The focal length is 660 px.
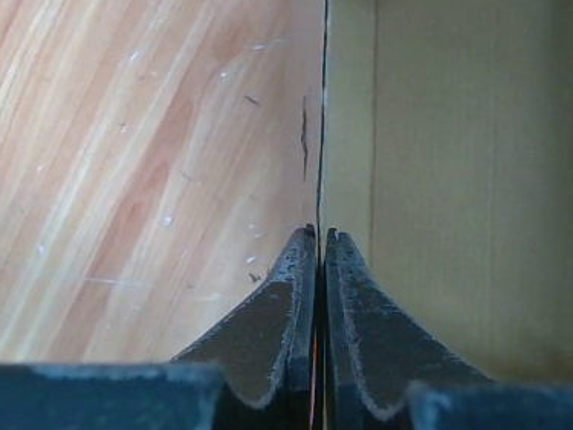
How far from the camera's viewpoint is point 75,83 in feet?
0.97

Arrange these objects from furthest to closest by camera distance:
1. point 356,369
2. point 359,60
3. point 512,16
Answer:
point 359,60 → point 512,16 → point 356,369

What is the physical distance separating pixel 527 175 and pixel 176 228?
0.15 meters

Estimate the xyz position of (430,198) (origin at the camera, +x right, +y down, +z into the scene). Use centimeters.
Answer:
(6.1, -0.7, 27.9)

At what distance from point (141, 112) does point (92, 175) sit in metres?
0.04

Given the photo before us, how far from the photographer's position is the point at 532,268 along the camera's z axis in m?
0.27

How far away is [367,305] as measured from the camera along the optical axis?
9.9 cm

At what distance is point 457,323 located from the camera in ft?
0.91

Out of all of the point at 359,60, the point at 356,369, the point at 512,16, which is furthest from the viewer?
the point at 359,60

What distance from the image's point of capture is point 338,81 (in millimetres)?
283

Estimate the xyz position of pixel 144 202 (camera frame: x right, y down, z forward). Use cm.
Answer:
(-6.2, -0.6, 29.6)

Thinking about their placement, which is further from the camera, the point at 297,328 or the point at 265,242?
the point at 265,242

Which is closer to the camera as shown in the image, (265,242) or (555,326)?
(555,326)

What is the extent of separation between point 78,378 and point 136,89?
0.895ft

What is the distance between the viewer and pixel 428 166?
279 millimetres

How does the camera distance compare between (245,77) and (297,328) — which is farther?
(245,77)

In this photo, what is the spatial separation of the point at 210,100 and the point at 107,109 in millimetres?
45

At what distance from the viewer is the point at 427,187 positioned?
27.9 centimetres

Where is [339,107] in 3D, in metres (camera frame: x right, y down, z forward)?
(0.023, -0.047, 0.283)

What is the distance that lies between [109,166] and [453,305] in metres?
0.16

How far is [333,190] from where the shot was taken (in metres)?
0.28

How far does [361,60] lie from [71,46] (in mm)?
129

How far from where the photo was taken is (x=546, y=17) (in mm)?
257
